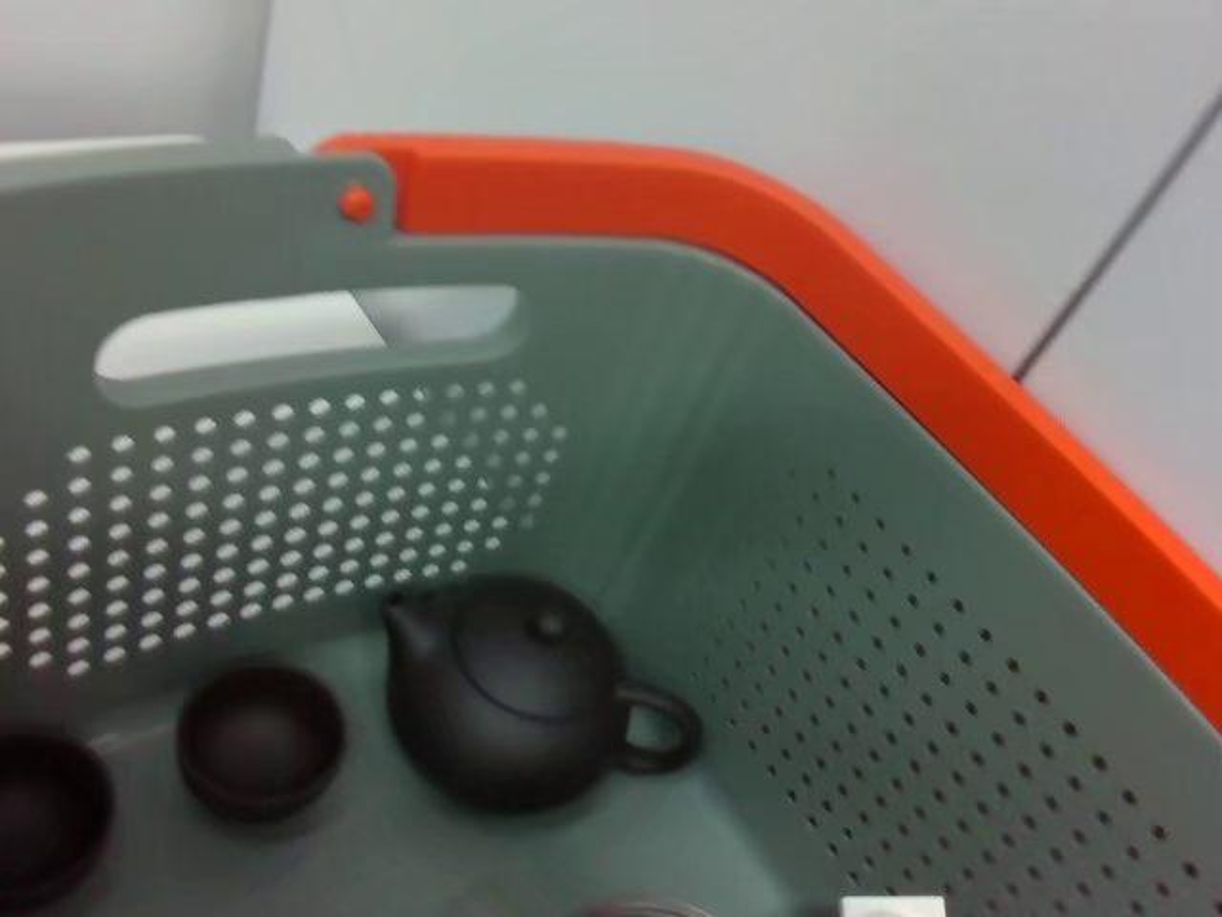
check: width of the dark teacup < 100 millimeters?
Yes.

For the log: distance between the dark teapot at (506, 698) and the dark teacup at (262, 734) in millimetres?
About 76 millimeters.

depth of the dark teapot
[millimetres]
About 350 millimeters.

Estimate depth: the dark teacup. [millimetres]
About 356 millimeters.

